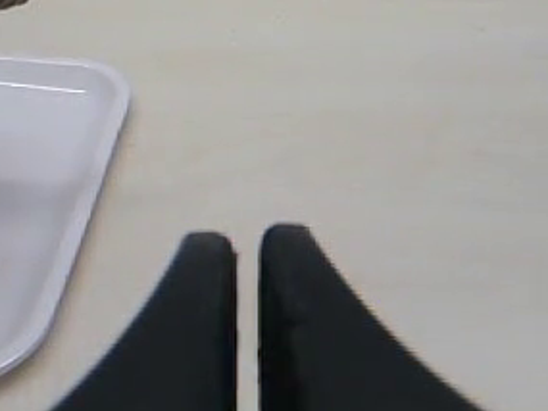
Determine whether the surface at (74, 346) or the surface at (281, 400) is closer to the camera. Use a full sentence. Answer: Of the surface at (281, 400) and the surface at (74, 346), the one nearer the lens is the surface at (281, 400).
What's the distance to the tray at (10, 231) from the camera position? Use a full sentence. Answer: Measured from the camera, the tray at (10, 231) is 38 cm away.
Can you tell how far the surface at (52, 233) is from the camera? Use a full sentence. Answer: The distance from the camera to the surface at (52, 233) is 38 cm.
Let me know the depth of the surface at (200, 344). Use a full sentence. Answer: The surface at (200, 344) has a depth from the camera of 9 cm.
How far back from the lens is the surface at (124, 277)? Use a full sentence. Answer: The surface at (124, 277) has a depth from the camera of 36 cm.
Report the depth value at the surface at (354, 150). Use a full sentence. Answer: Looking through the camera, the surface at (354, 150) is about 43 cm away.
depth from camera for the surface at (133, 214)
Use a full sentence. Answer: The distance between the lens and the surface at (133, 214) is 39 cm.
